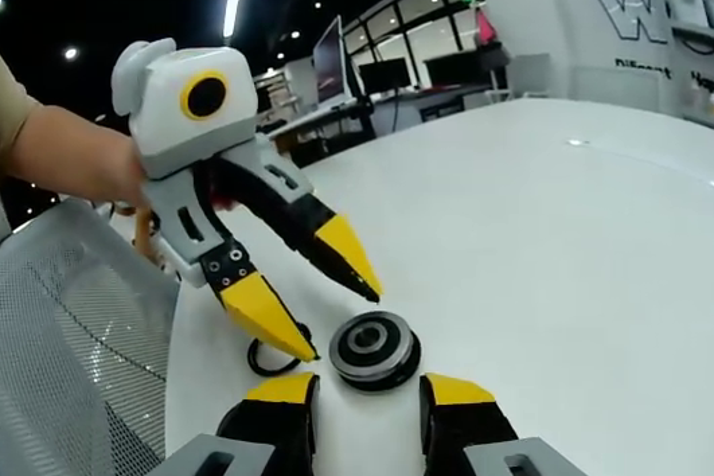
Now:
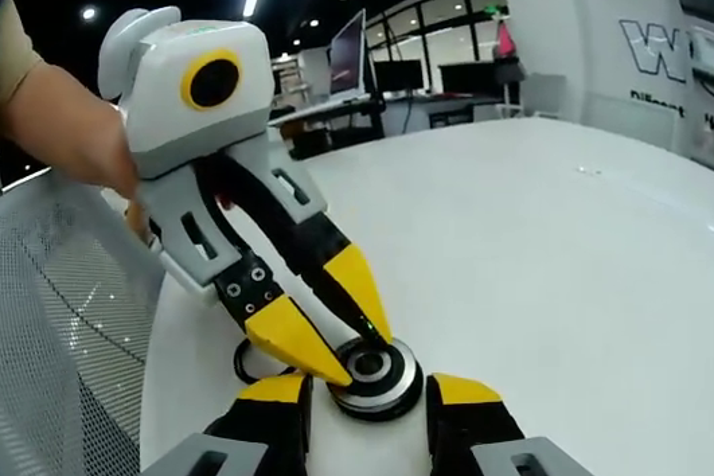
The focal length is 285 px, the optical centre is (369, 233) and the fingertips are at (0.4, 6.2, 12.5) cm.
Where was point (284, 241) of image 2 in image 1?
[280, 221]
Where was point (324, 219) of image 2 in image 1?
[313, 198]
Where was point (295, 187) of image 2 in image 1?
[285, 177]
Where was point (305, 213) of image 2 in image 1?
[296, 195]
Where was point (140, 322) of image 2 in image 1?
[160, 348]
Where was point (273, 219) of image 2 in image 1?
[269, 205]
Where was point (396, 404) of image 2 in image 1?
[392, 372]
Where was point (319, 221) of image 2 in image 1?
[308, 200]
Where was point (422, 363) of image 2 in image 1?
[419, 334]
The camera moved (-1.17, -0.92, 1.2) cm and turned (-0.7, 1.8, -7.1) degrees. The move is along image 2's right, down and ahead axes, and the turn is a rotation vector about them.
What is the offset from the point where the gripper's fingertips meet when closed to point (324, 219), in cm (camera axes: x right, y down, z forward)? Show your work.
In image 1: (313, 198)
Lens distortion: too large to triangulate
Estimated depth ≈ 13.2 cm
Right of the camera = (x - centre x) × depth / focal length = (324 - 369) × 13.2 / 285 = -2.1 cm
Down from the camera = (y - centre y) × depth / focal length = (219 - 233) × 13.2 / 285 = -0.6 cm
Offset = (right, down, depth) - fingertips = (-2.1, -0.6, 13.2) - (0.4, 6.2, 12.5) = (-2.5, -6.8, 0.7) cm
Would closing now pinch that exact spot? no
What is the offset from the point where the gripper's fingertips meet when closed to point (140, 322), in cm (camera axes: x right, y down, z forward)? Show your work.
In image 1: (160, 348)
Lens distortion: too large to triangulate
Estimated depth ≈ 19.0 cm
Right of the camera ≈ -21.2 cm
Down from the camera ≈ 8.2 cm
Offset = (right, down, depth) - fingertips = (-21.2, 8.2, 19.0) - (0.4, 6.2, 12.5) = (-21.6, 2.0, 6.5) cm
Would closing now pinch that exact spot? no
